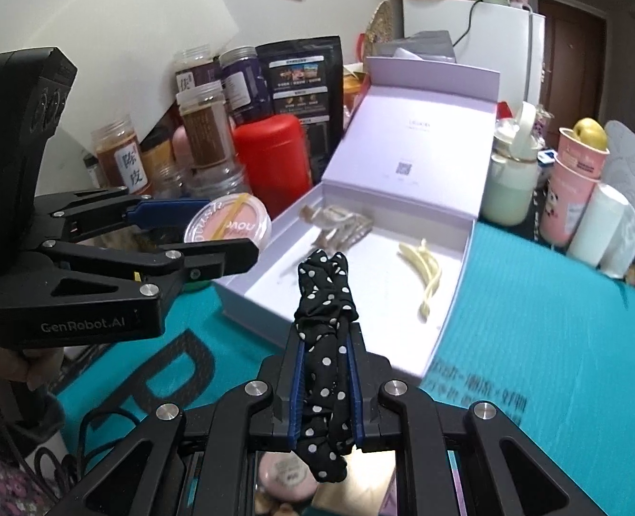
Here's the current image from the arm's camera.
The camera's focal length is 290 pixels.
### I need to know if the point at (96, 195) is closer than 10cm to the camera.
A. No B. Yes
A

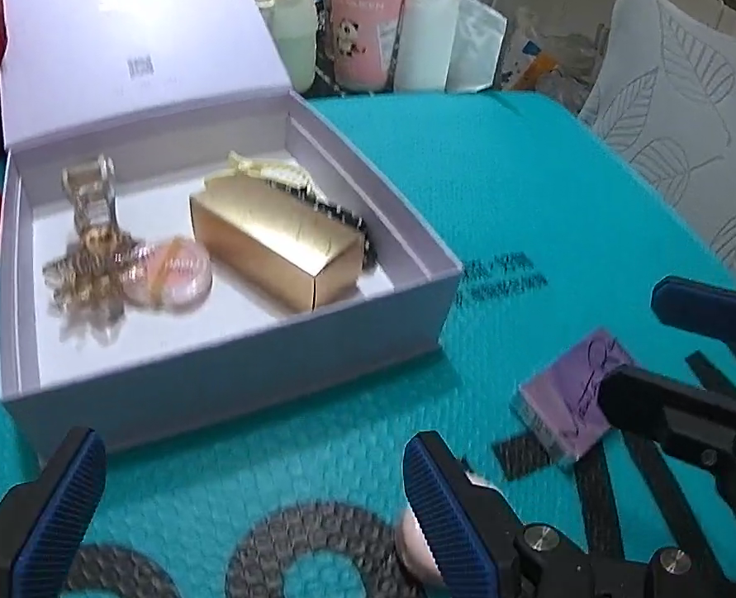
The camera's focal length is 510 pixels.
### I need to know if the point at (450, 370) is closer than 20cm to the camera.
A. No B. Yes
A

